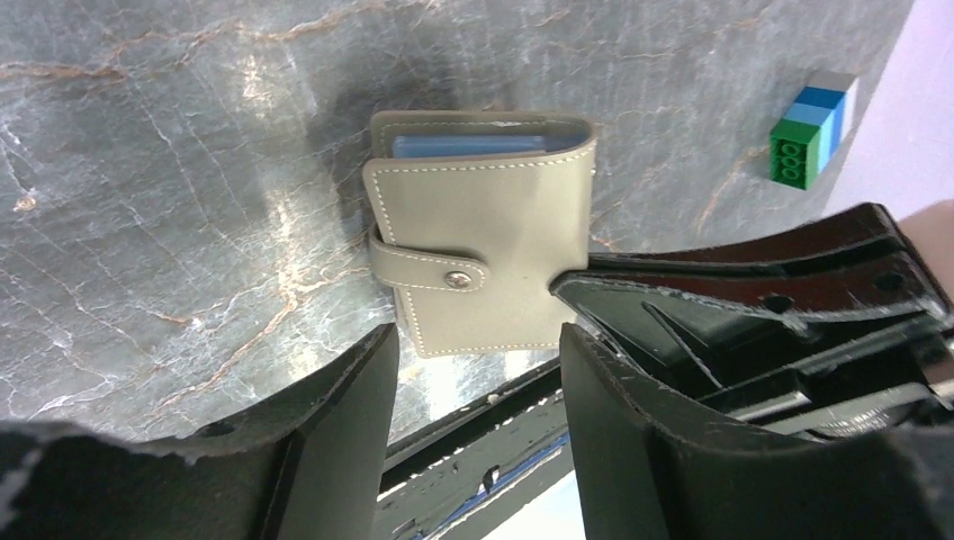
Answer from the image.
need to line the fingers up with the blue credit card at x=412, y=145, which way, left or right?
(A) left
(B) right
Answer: A
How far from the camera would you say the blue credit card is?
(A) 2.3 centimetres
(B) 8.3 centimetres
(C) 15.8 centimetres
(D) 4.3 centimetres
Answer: C
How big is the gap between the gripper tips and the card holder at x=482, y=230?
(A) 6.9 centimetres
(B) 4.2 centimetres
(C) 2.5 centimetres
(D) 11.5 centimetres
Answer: B
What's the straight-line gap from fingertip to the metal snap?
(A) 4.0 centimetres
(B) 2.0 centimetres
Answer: A
